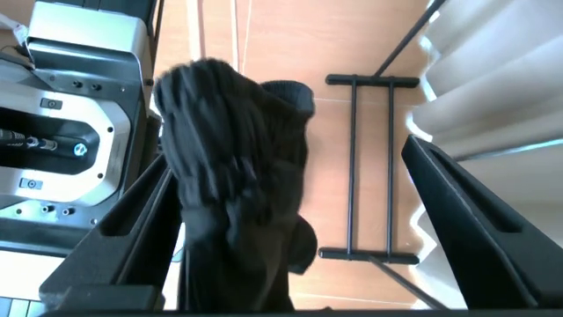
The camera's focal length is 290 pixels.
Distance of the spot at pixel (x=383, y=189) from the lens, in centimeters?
The depth is 119.9cm.

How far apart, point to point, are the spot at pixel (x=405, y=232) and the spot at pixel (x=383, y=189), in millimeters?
~195mm

